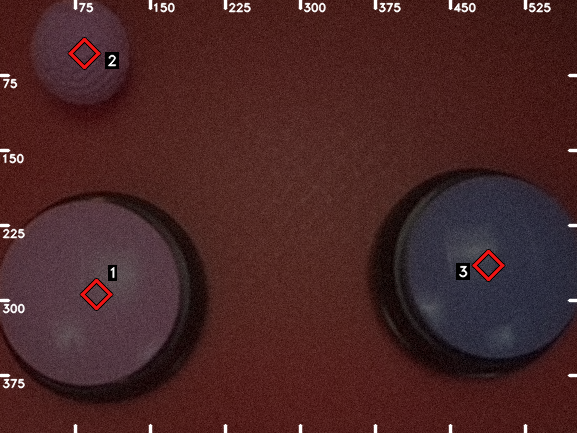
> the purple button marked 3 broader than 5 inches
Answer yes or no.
no
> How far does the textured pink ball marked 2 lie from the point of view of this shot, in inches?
11 inches
